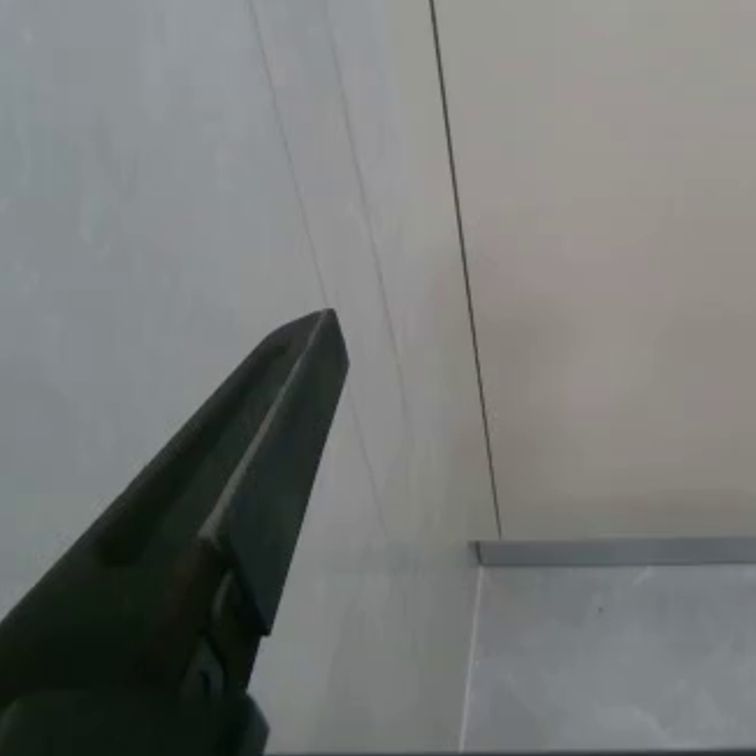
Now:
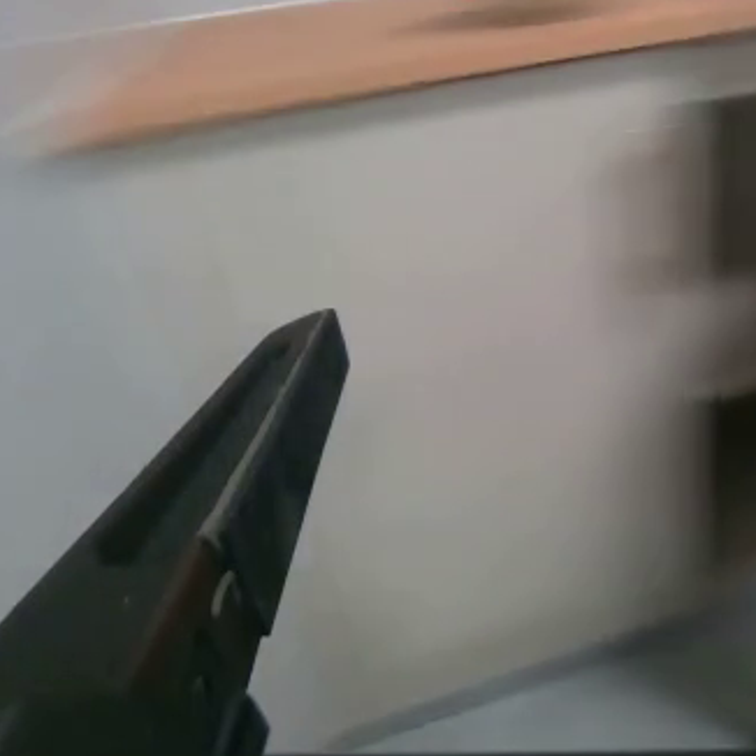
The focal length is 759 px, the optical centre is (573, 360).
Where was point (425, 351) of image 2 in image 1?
[655, 119]
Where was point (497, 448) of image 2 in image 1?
[707, 270]
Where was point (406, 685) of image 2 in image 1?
[543, 524]
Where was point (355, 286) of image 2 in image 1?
[594, 10]
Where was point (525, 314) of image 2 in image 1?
out of view
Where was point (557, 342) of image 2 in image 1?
out of view
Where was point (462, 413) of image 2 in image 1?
[678, 214]
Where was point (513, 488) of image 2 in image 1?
[713, 326]
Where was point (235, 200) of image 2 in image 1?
out of view
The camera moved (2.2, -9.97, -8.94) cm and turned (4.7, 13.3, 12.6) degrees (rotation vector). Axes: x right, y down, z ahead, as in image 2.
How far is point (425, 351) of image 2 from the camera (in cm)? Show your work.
Same point in image 1: (655, 119)
Lens distortion: small
Corrected for the turn = (655, 119) rotated by (-4.7, -13.3, -12.6) degrees = (432, 191)
Disparity in y = 191 - 351 = -160 px
Pixels from centre = 191 - 360 = -169 px
Depth = (focal length · move down - pixels from centre · move ahead) / disparity = (759 · (-9.97) - (-169) · (-8.94)) / (-160) = (-7567.23 - 1510.86) / (-160) = -9078.09 / (-160) = 56.7 cm
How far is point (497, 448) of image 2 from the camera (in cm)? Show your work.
Same point in image 1: (707, 270)
Lens distortion: small
Corrected for the turn = (707, 270) rotated by (-4.7, -13.3, -12.6) degrees = (515, 326)
Disparity in y = 326 - 448 = -122 px
Pixels from centre = 326 - 360 = -34 px
Depth = (focal length · move down - pixels from centre · move ahead) / disparity = (759 · (-9.97) - (-34) · (-8.94)) / (-122) = (-7567.23 - 303.96) / (-122) = -7871.19 / (-122) = 64.5 cm
